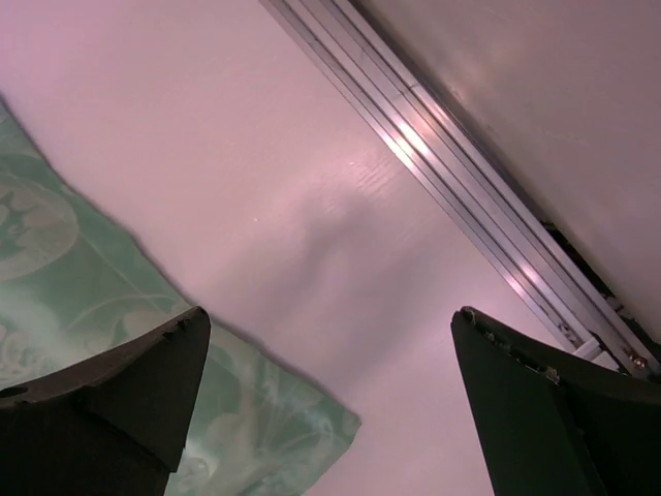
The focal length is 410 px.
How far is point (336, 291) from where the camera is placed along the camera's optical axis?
1.171 feet

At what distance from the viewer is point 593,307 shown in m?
0.358

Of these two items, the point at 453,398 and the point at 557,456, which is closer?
the point at 557,456

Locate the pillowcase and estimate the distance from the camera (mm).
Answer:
[249,402], 343 mm

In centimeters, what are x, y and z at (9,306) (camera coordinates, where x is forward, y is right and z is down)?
(30.7, -24.9, 4.3)

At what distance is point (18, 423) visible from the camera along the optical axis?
5.9 cm

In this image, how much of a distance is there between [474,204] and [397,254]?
79mm

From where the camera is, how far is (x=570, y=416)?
2.97 inches

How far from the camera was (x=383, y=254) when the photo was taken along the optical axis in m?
0.352

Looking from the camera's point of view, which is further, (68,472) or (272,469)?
(272,469)

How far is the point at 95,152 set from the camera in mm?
349

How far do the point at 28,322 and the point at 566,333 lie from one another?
1.461 ft

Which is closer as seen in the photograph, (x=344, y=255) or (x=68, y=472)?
(x=68, y=472)

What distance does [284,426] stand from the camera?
347 mm

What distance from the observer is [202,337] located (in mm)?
141

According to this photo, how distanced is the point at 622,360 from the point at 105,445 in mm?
417

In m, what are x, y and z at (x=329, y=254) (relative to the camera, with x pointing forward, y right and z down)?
(0.353, -0.005, 0.003)

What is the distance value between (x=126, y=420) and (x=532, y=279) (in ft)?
1.117
